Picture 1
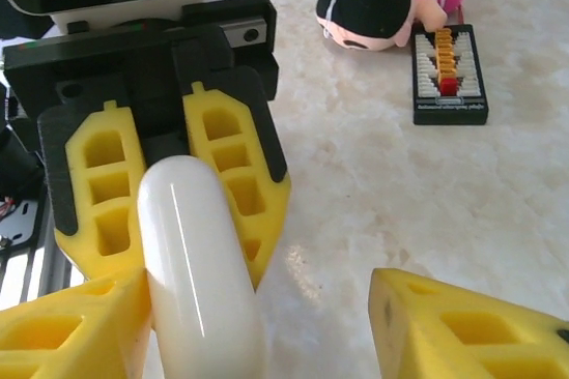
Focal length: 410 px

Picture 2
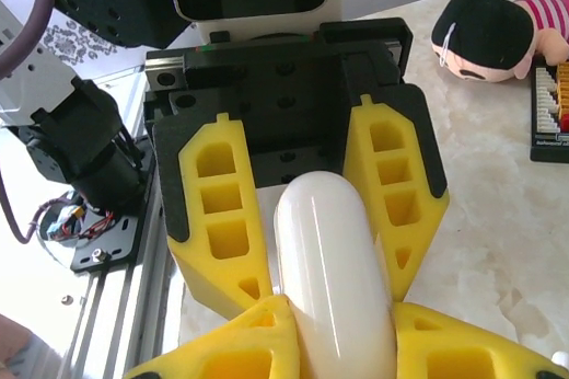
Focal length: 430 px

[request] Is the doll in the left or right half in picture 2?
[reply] right
